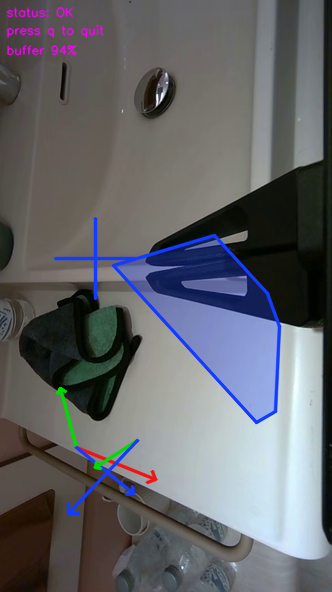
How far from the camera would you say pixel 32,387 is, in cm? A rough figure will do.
46 centimetres

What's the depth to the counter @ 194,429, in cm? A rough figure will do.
30 centimetres

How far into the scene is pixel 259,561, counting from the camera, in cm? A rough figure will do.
69 centimetres

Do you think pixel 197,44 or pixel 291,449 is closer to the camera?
pixel 291,449

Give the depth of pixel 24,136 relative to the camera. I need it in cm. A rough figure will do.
44 centimetres

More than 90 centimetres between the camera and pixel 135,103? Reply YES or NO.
NO

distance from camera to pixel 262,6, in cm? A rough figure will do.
23 centimetres

